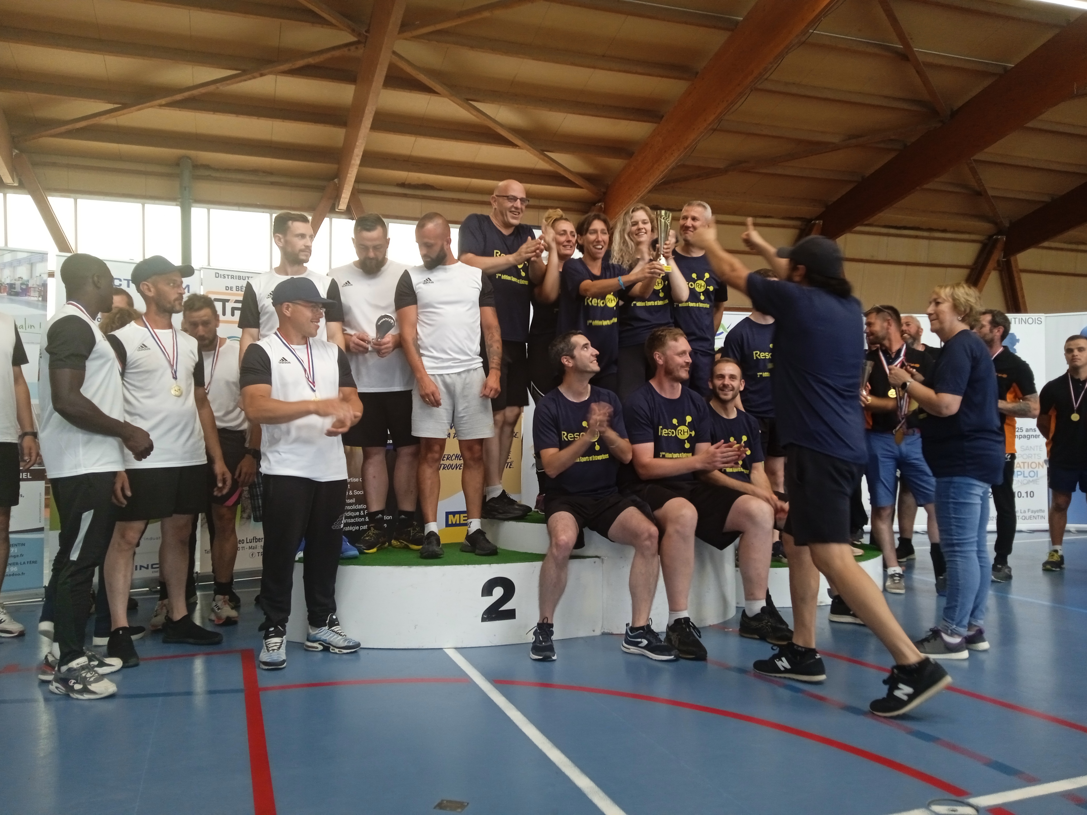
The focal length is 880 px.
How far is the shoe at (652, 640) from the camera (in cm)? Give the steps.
Opposite edges: (622, 641), (678, 657)
Actual size across the view ≈ 26.6 cm
Size in the image = √((678 − 622)² + (657 − 641)²) = 58 px
Depth = focal length × actual size ÷ size in the image = 880 × 26.6 ÷ 58 = 403.6 cm
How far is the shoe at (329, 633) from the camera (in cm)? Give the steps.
Opposite edges: (303, 644), (360, 644)
Actual size across the view ≈ 26.3 cm
Size in the image = 360 − 303 = 57 px
Depth = focal length × actual size ÷ size in the image = 880 × 26.3 ÷ 57 = 406.0 cm
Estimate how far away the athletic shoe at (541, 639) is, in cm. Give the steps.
Opposite edges: (543, 622), (543, 661)
Actual size across the view ≈ 17.7 cm
Size in the image = 661 − 622 = 39 px
Depth = focal length × actual size ÷ size in the image = 880 × 17.7 ÷ 39 = 399.4 cm
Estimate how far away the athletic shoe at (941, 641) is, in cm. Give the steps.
Opposite edges: (920, 639), (967, 658)
Actual size across the view ≈ 23.0 cm
Size in the image = √((967 − 920)² + (658 − 639)²) = 51 px
Depth = focal length × actual size ÷ size in the image = 880 × 23.0 ÷ 51 = 396.9 cm
